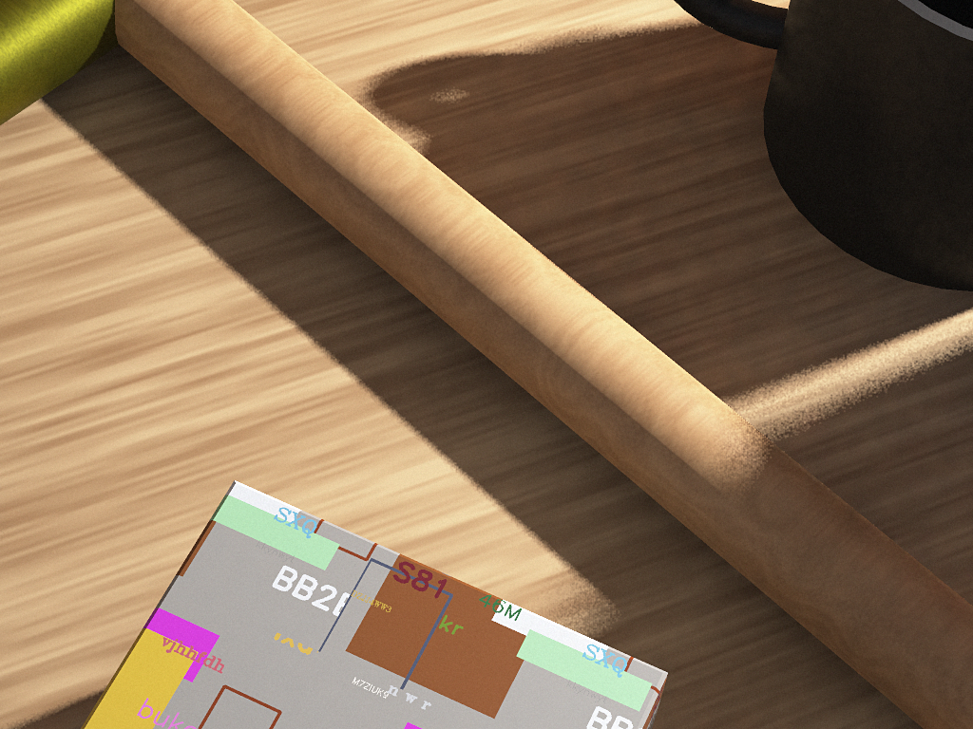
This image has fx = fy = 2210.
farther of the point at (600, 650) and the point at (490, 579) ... The point at (490, 579).
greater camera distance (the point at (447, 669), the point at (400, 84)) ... The point at (400, 84).
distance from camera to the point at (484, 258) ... 47.0 centimetres.
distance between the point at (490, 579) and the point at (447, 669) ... 8.0 centimetres.
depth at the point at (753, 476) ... 44.4 centimetres.
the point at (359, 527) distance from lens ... 46.2 centimetres.
